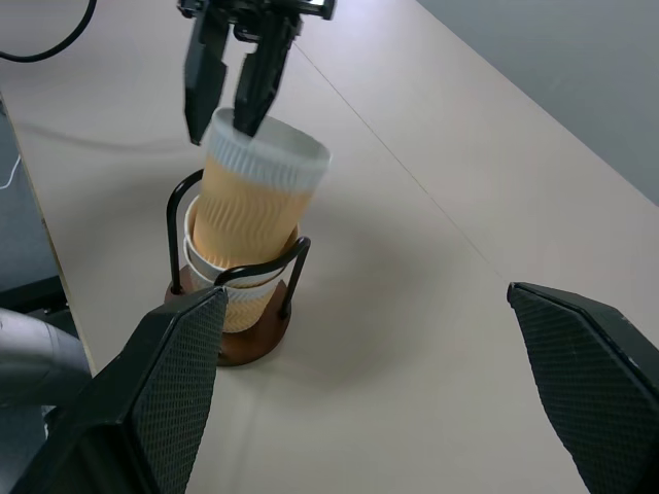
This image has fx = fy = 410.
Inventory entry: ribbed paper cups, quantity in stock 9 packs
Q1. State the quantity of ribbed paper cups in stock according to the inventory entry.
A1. The inventory entry lists 9 packs of ribbed paper cups in stock.

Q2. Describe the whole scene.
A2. On a pale tabletop, a black gripper pinches the rim of a tan ribbed cup that sits partly inside another cup in a holder with a round brown base and curved black bars. Two dark textured gripper fingers reach in from the lower left and right edges. Part of a metallic cylindrical object shows at the lower left, beyond the table's edge.

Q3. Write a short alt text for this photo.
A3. A black robot gripper holds a tan ribbed cup by its pale rim above a holder with black bars and a brown base.

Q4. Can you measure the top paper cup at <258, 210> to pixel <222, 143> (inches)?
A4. A string stretched from the top paper cup at <258, 210> to pixel <222, 143> would measure 1.6 inches.

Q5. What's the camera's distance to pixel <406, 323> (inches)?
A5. Measured from the camera, pixel <406, 323> is 14.9 inches away.

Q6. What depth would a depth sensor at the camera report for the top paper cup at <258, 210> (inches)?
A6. From where the picture was taken, the top paper cup at <258, 210> is about 8.8 inches away.

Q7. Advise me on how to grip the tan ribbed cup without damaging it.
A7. Pinch it lightly at the rim, since squeezing hard could crush its thin wall.

